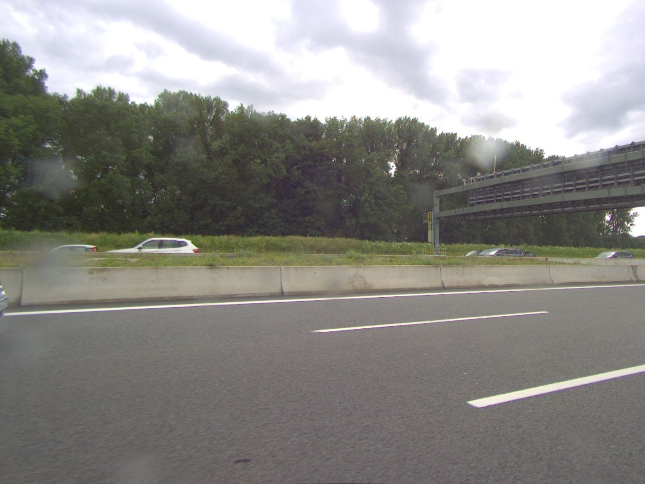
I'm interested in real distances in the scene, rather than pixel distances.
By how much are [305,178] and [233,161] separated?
14.7m

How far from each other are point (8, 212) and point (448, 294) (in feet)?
218

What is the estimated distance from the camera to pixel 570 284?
1468 centimetres

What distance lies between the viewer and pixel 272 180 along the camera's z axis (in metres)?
77.0

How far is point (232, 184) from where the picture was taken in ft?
238

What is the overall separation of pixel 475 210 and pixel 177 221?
47116 millimetres

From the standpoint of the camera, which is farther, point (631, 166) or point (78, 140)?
point (78, 140)

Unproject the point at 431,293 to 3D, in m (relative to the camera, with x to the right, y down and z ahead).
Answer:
(3.32, 1.49, 11.87)

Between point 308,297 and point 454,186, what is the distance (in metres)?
46.1

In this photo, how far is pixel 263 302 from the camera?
970 centimetres

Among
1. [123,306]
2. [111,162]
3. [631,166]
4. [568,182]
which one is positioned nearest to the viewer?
[123,306]

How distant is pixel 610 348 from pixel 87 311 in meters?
9.38

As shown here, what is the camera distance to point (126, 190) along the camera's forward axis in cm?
6701

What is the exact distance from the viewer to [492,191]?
156 feet

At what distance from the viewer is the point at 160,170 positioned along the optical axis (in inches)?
3148

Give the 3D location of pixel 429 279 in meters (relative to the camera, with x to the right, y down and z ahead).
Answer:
(3.81, 1.28, 13.89)

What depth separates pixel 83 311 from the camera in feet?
26.8

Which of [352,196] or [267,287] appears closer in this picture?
[267,287]

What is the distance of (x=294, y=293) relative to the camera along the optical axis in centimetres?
1117

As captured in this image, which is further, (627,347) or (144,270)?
(144,270)

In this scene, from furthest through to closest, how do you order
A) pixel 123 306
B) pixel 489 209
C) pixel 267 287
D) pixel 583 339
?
pixel 489 209 → pixel 267 287 → pixel 123 306 → pixel 583 339

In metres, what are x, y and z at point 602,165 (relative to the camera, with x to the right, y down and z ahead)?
(26.92, -7.04, 36.67)

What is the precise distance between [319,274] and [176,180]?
6248 cm
